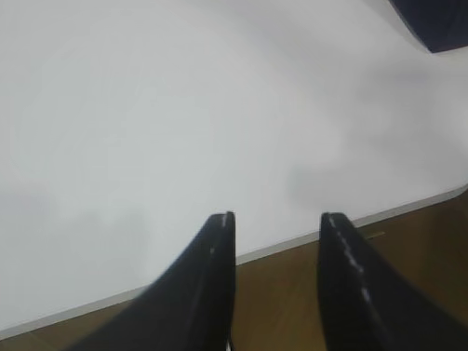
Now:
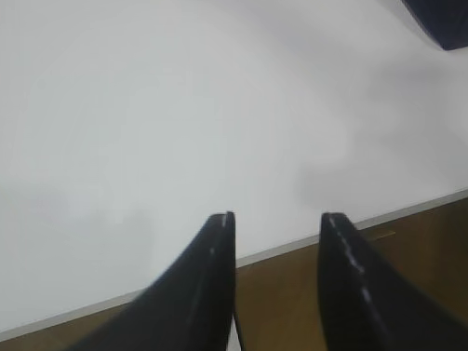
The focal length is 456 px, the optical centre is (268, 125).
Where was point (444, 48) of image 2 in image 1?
[431, 51]
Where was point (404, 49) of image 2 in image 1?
[393, 52]
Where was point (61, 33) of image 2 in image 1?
[52, 35]
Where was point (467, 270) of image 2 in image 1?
[456, 270]
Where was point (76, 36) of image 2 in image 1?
[68, 37]
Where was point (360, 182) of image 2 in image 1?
[350, 183]
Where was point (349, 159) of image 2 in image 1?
[339, 160]
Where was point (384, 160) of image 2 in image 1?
[374, 161]
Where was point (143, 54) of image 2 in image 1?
[135, 55]
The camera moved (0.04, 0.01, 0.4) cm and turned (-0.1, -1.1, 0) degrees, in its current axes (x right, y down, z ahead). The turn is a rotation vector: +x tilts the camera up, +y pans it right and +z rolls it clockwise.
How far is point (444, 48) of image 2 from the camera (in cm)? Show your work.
Same point in image 1: (431, 51)
Lens distortion: small
Without the rotation = (431, 51) rotated by (0.1, 1.1, 0) degrees = (441, 50)
Parallax in x = 441 - 444 = -3 px, too small to triangulate
Depth ~ 45.9 cm
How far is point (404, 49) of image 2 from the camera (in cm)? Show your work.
Same point in image 1: (393, 52)
Lens distortion: small
Without the rotation = (393, 52) rotated by (0.1, 1.1, 0) degrees = (403, 51)
Parallax in y = 51 - 49 = 2 px, too small to triangulate
Depth ~ 47.2 cm
